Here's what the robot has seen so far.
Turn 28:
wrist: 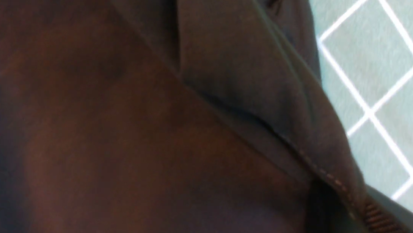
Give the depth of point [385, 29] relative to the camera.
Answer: Approx. 0.174 metres
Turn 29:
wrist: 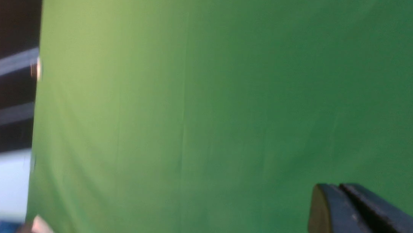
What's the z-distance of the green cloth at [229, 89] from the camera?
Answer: Approx. 0.697 metres
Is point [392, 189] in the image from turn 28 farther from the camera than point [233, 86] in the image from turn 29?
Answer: No
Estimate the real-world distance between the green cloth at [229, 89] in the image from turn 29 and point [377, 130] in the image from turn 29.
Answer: Approx. 0.284 metres
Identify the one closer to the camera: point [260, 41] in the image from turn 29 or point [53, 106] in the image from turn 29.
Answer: Point [260, 41] in the image from turn 29
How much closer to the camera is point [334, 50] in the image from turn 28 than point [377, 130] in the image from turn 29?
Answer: 0.447 metres
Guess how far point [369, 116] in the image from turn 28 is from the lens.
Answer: Approx. 0.179 metres
